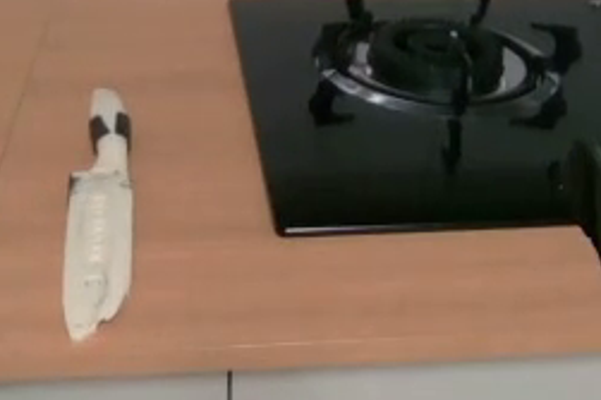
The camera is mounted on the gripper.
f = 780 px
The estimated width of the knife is 3.9 centimetres.
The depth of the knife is 46.7 centimetres.
